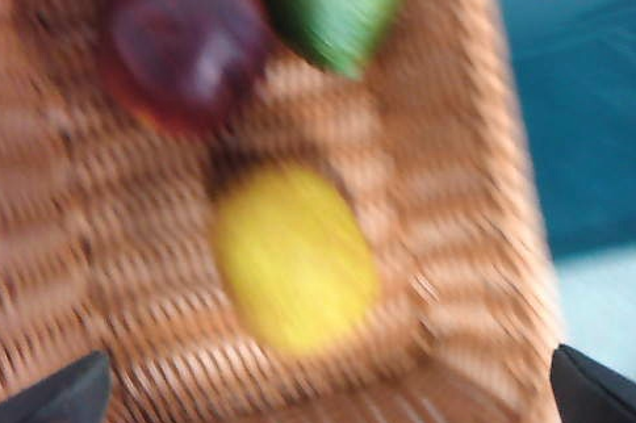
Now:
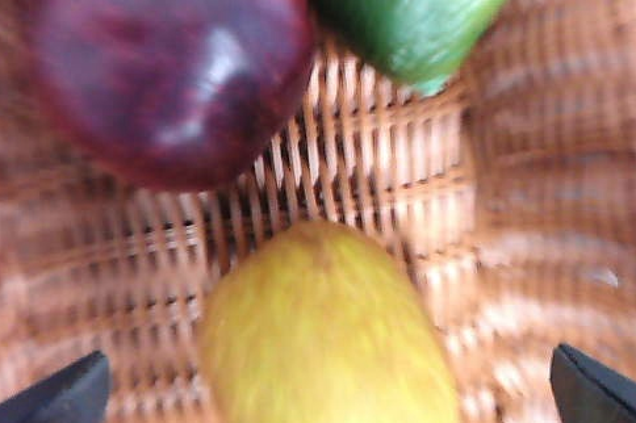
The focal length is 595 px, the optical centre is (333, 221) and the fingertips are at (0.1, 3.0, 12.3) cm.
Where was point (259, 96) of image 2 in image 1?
[244, 70]
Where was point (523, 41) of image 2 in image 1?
[407, 47]
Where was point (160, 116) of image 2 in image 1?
[188, 78]
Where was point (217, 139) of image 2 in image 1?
[221, 95]
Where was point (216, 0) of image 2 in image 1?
[218, 12]
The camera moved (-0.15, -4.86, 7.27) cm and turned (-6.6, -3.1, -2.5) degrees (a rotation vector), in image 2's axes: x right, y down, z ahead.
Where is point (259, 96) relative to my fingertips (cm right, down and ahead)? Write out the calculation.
In image 1: (244, 70)
Lens distortion: small
With the camera's turn undone = (244, 70) rotated by (6.6, 3.1, 2.5) degrees = (282, -7)
Parallax in y = -7 − 96 = -103 px
Pixels from centre = -7 − 221 = -228 px
Depth = (focal length × move down − pixels from centre × move ahead) / parallax = (595 × (-4.86) − (-228) × 7.27) / (-103) = (-2891.7 − (-1657.56)) / (-103) = -1234.14 / (-103) = 12.0 cm
Right of the camera = (x − centre x) × depth / focal length = (259 − 333) × 12.0 / 595 = -1.5 cm
Down from the camera = (y − centre y) × depth / focal length = (96 − 221) × 12.0 / 595 = -2.5 cm
Offset = (right, down, depth) − fingertips = (-1.5, -2.5, 12.0) − (0.1, 3.0, 12.3) = (-1.6, -5.5, -0.3) cm
Would closing now pinch that exact spot? no
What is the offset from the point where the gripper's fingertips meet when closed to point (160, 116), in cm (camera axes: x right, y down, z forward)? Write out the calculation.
In image 1: (188, 78)
Lens distortion: small
With the camera's turn undone = (188, 78) rotated by (6.6, 3.1, 2.5) degrees = (225, 0)
Parallax in y = 0 − 116 = -116 px
Pixels from centre = 0 − 221 = -221 px
Depth = (focal length × move down − pixels from centre × move ahead) / parallax = (595 × (-4.86) − (-221) × 7.27) / (-116) = (-2891.7 − (-1606.67)) / (-116) = -1285.03 / (-116) = 11.1 cm
Right of the camera = (x − centre x) × depth / focal length = (160 − 333) × 11.1 / 595 = -3.2 cm
Down from the camera = (y − centre y) × depth / focal length = (116 − 221) × 11.1 / 595 = -2.0 cm
Offset = (right, down, depth) − fingertips = (-3.2, -2.0, 11.1) − (0.1, 3.0, 12.3) = (-3.3, -5.0, -1.2) cm
Would closing now pinch that exact spot? no
